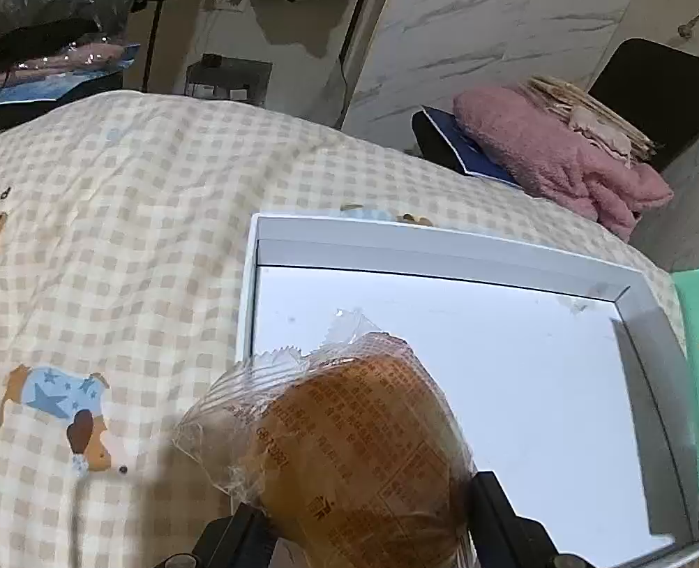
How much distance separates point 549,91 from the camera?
2.309 ft

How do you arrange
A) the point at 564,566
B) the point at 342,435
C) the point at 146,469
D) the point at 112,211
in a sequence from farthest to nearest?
the point at 112,211
the point at 146,469
the point at 342,435
the point at 564,566

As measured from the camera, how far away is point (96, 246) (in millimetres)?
210

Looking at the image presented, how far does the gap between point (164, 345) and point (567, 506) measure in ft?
0.72

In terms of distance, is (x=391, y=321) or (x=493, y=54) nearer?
(x=391, y=321)

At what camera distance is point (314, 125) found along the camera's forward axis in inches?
12.84

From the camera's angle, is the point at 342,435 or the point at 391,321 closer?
the point at 342,435

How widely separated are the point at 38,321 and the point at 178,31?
172.9 cm

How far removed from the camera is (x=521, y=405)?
8.31 inches

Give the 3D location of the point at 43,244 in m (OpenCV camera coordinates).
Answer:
(-0.183, -0.034, 0.210)

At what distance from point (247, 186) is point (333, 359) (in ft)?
0.58

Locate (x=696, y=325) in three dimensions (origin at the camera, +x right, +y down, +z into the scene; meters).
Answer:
(0.180, 0.011, 0.170)

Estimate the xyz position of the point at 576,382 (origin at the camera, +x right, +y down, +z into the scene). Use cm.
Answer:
(13.8, 5.5, 22.9)

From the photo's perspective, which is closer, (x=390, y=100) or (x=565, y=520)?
(x=565, y=520)

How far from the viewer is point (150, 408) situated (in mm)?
170

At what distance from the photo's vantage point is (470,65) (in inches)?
45.23

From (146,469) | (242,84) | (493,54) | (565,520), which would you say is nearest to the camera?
(146,469)

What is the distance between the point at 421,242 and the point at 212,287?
0.372ft

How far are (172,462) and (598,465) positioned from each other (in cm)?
22.0

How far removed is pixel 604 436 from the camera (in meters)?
0.21

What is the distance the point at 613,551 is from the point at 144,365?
0.853 feet

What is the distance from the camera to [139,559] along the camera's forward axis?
0.13 m

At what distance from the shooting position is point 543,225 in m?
0.31
